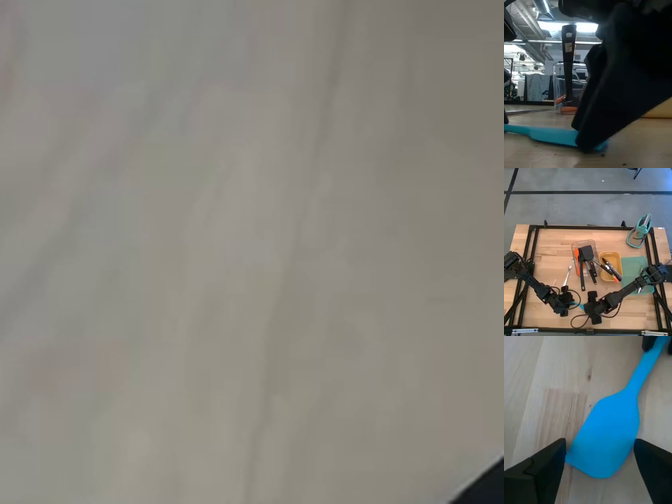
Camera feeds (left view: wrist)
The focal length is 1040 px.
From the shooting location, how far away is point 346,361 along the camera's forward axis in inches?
4.25

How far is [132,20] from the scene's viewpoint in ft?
0.427

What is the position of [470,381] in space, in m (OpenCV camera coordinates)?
(0.022, 0.013, 0.105)

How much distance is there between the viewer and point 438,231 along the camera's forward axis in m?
0.113

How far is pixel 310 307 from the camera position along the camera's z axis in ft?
0.365

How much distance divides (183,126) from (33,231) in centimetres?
2.0

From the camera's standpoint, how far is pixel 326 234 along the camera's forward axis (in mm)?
115

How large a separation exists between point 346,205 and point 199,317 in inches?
0.78

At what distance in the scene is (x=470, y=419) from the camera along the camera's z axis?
0.103 metres

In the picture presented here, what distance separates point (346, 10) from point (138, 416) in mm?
53

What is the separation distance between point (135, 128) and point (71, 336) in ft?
0.081

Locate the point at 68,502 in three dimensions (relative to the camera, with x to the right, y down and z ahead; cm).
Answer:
(-1.7, 2.4, 10.7)

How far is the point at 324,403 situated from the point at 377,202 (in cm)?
2.4

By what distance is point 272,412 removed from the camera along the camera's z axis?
4.22 inches

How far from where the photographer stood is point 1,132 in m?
0.126

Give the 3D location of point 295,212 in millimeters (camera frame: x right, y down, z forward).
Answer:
(5, -4, 116)

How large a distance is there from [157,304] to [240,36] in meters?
0.034

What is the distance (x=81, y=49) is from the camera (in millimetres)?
129
